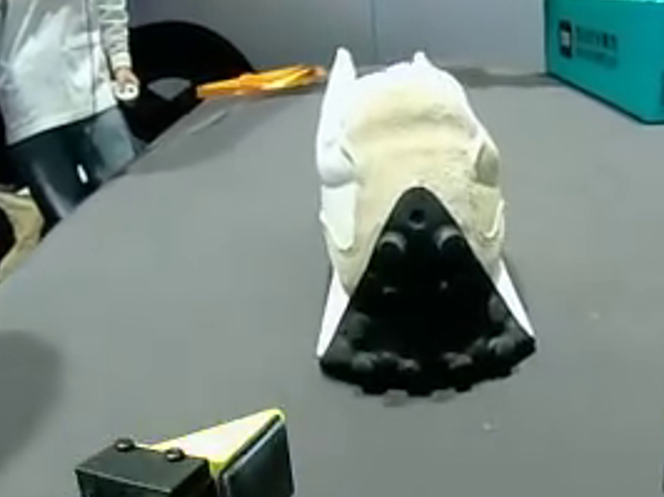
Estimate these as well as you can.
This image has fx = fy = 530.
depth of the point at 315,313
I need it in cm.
approx. 27.6 centimeters
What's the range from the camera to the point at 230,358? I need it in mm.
approx. 253 millimeters
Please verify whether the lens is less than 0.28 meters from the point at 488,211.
yes
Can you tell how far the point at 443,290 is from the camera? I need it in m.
approx. 0.182 meters
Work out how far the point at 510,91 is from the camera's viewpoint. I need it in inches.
approx. 27.9 inches
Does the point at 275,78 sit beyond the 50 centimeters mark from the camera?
yes
